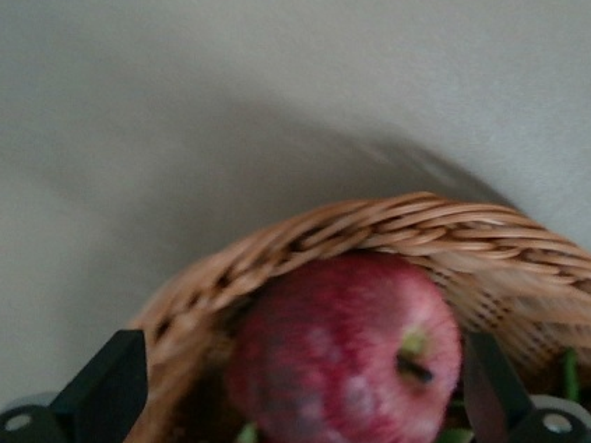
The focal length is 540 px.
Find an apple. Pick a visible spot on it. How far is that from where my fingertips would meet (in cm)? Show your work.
Where the fingertips would meet: at (305, 363), depth ≈ 16.4 cm
Apple: at (343, 365), depth ≈ 16.5 cm
Forward = object depth - fingertip depth = 16.5 - 16.4 = 0.1 cm
Right of the fingertips ≈ 1.1 cm
Down from the fingertips ≈ 0.1 cm
Distance = √(forward² + right² + down²) = √(0.1² + 1.1² + 0.1²) = 1.1 cm
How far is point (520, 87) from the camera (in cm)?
24.3
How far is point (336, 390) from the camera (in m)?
0.164
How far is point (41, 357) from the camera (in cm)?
25.0
